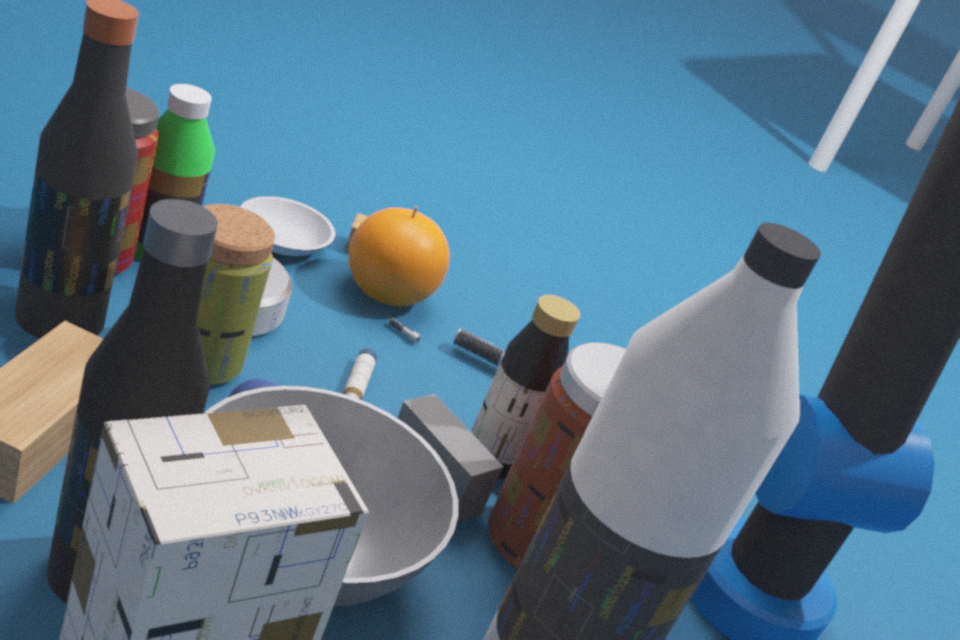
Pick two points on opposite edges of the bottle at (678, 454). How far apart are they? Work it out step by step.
True size ≈ 8.4 cm
Endpoints: (594, 413), (754, 491)
Apparent size = √((754 - 594)² + (491 - 413)²) = 178 px
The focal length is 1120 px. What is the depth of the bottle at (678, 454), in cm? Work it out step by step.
Distance = focal length × true size / apparent size = 1120 × 8.4 / 178 = 52.9 cm
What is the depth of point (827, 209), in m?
1.519
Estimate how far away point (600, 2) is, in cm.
204.4
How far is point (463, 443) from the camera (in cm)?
74.8
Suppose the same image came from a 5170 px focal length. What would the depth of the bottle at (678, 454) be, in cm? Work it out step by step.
Distance = focal length × true size / apparent size = 5170 × 8.4 / 178 = 244.0 cm
